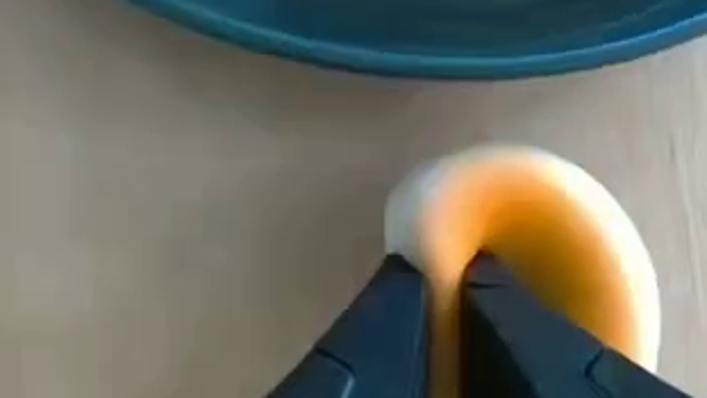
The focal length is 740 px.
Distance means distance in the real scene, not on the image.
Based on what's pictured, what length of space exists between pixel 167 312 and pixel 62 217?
22 mm

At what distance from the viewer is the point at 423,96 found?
4.99 inches

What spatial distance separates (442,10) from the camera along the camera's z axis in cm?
11.8

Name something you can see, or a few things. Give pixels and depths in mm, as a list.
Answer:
- small orange donut [553, 276]: 106 mm

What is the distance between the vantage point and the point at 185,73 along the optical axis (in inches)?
4.82

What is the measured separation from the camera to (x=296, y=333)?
0.122 meters

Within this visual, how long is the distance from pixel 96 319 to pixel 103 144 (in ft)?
0.091

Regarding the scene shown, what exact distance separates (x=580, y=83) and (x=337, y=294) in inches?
2.24

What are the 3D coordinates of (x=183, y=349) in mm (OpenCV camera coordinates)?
(-27, 24, 120)

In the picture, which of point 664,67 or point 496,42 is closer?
point 496,42

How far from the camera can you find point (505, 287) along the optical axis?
9.1 cm

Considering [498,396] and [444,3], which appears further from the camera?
[444,3]

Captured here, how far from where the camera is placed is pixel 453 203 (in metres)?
0.105

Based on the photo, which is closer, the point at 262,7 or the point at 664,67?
the point at 262,7

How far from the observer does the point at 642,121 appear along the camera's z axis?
0.130m

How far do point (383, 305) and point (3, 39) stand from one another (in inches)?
3.09

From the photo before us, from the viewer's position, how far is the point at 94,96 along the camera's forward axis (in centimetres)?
12.1

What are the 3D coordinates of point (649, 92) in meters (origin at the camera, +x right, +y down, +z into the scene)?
(0.054, -0.019, 0.131)
